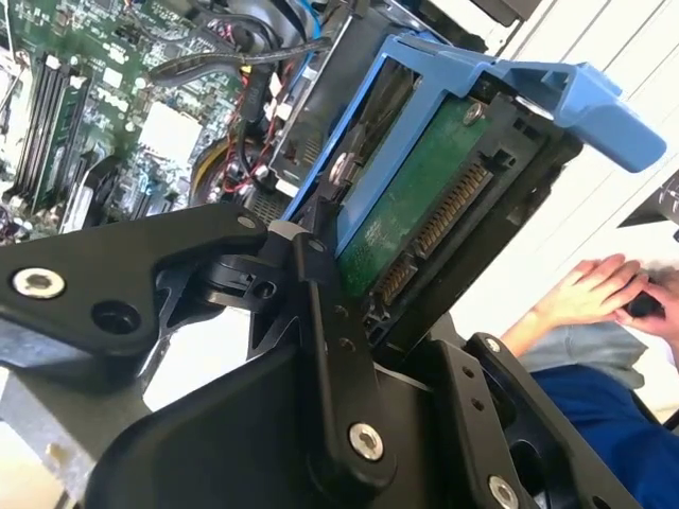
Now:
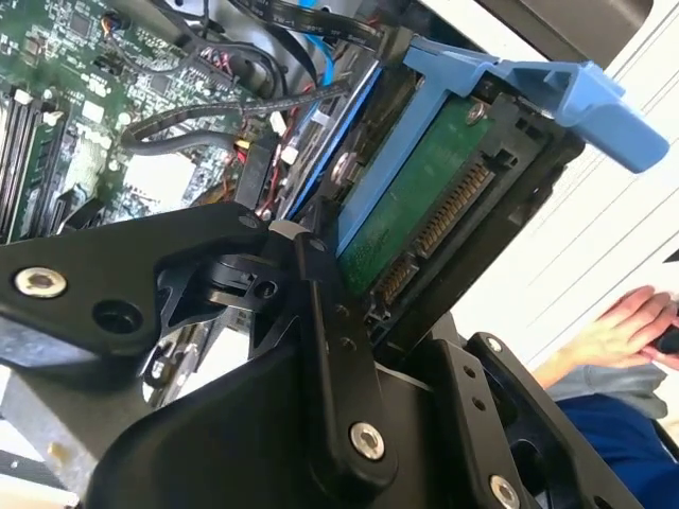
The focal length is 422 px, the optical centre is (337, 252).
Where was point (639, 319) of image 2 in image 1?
[611, 285]
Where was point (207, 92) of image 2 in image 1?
hidden
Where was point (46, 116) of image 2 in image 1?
[73, 79]
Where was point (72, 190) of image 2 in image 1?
[92, 150]
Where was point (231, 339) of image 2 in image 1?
hidden
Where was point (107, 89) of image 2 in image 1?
[125, 57]
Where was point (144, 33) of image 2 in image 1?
[159, 7]
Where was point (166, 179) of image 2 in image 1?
[175, 139]
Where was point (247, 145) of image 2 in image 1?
[248, 71]
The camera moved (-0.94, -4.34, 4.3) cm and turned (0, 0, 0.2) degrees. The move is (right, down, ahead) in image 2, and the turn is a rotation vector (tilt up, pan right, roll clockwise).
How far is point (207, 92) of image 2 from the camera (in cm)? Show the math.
In image 1: hidden, so can't triangulate
Depth by eye ≈ 30.4 cm
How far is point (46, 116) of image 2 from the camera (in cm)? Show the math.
In image 1: (73, 79)
Lens distortion: small
With the camera's turn undone = (73, 79) rotated by (0, 0, -0.2) degrees = (72, 80)
Disparity in y = 80 − 116 = -36 px
Pixels from centre = 80 − 252 = -172 px
Depth = (focal length × move down − pixels from centre × move ahead) / disparity = (422 × (-4.34) − (-172) × 4.3) / (-36) = (-1831.48 − (-739.6)) / (-36) = -1091.88 / (-36) = 30.3 cm
